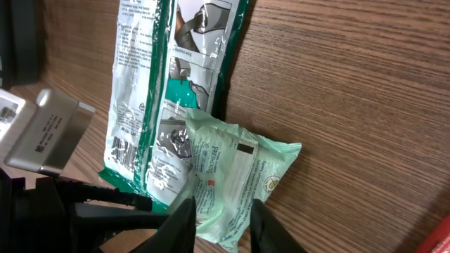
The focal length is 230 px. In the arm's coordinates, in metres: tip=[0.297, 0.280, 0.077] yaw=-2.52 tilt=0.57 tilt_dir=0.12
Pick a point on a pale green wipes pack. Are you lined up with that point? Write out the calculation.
Pale green wipes pack: at (242, 161)
Going straight down, the gripper lands at: (269, 167)
Gap right in the image: about -0.017 m
Gap up in the image: about 0.002 m
Image right, in the arm's axes = (cos(yaw), sin(yaw)) = (cos(-2.52), sin(-2.52)) = (-0.813, -0.582)
Image up, in the arm's axes = (-sin(yaw), cos(yaw)) = (0.582, -0.813)
Move = gap right * image right + gap up * image up = -0.017 * (-0.813, -0.582) + 0.002 * (0.582, -0.813) = (0.015, 0.008) m
Goal = tip + move = (0.297, 0.280) + (0.015, 0.008) = (0.312, 0.288) m
Distance to move = sqrt(0.015^2 + 0.008^2) = 0.017 m
Lined up (within 0.02 m)? 0.017 < 0.02, so yes
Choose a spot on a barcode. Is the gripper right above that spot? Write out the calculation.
Barcode: at (124, 152)
Going straight down, the gripper lands at: (269, 167)
Gap right in the image: about -0.166 m
Gap up in the image: about -0.017 m (as if seen from straight overhead; perspective puts the point's pixel above the landing spot)
Image right, in the arm's axes = (cos(yaw), sin(yaw)) = (cos(-2.52), sin(-2.52)) = (-0.813, -0.582)
Image up, in the arm's axes = (-sin(yaw), cos(yaw)) = (0.582, -0.813)
Move = gap right * image right + gap up * image up = -0.166 * (-0.813, -0.582) + (-0.017) * (0.582, -0.813) = (0.125, 0.110) m
Goal = tip + move = (0.297, 0.280) + (0.125, 0.110) = (0.422, 0.390) m
Distance to move = sqrt(0.125^2 + 0.110^2) = 0.167 m
Lined up (within 0.02 m)? 0.167 >= 0.02, so no
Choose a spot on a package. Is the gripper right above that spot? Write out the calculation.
Package: at (177, 39)
Going straight down, the gripper lands at: (269, 167)
Gap right in the image: about -0.085 m
Gap up in the image: about 0.089 m
Image right, in the arm's axes = (cos(yaw), sin(yaw)) = (cos(-2.52), sin(-2.52)) = (-0.813, -0.582)
Image up, in the arm's axes = (-sin(yaw), cos(yaw)) = (0.582, -0.813)
Move = gap right * image right + gap up * image up = -0.085 * (-0.813, -0.582) + 0.089 * (0.582, -0.813) = (0.121, -0.023) m
Goal = tip + move = (0.297, 0.280) + (0.121, -0.023) = (0.418, 0.257) m
Distance to move = sqrt(0.121^2 + (-0.023)^2) = 0.123 m
Lined up (within 0.02 m)? 0.123 >= 0.02, so no
